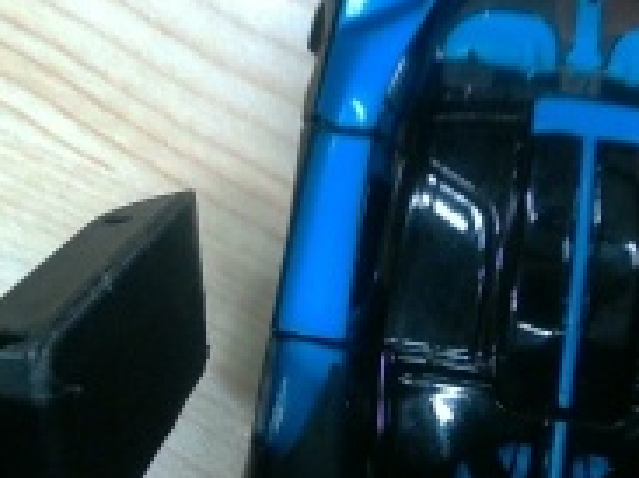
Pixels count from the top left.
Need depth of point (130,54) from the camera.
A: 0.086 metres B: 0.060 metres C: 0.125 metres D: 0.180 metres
C

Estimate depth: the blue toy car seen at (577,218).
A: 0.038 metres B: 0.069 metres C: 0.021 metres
B

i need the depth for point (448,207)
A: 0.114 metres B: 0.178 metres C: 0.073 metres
C

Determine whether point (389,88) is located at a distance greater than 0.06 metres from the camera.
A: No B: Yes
B

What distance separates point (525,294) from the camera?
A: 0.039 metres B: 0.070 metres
B

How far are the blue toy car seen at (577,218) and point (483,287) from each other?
0.011 metres

